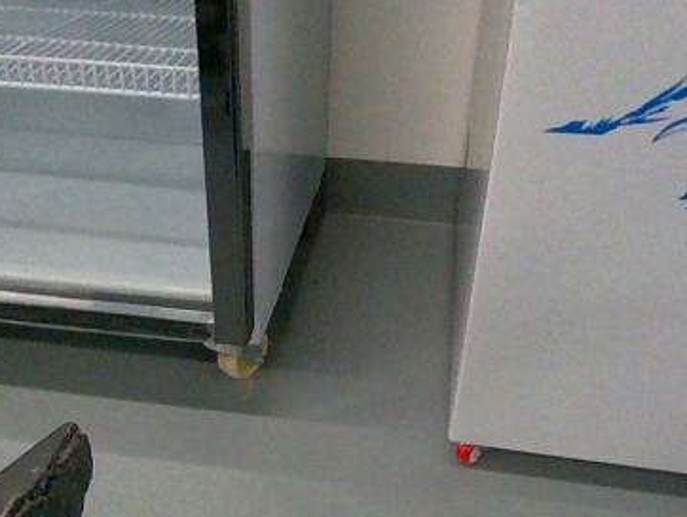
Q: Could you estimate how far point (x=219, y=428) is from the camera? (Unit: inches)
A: 32.1 inches
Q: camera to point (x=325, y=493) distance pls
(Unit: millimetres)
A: 739 millimetres
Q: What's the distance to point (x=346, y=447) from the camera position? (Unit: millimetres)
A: 790 millimetres
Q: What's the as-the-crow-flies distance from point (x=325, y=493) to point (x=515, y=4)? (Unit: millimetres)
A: 474 millimetres
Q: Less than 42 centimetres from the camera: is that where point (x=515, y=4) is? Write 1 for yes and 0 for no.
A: 0
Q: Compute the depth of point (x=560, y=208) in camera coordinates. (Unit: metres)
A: 0.604 metres
